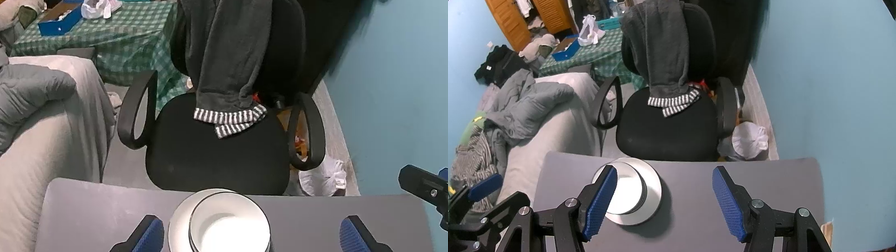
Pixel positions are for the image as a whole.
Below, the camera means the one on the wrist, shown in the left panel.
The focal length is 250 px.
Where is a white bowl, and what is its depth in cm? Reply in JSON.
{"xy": [229, 233], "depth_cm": 31.7}
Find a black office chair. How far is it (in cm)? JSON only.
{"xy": [218, 163], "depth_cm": 76.0}
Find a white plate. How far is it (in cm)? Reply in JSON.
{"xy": [181, 251], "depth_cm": 36.7}
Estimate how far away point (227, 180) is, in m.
0.739
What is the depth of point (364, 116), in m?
0.896
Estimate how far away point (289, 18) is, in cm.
69.2
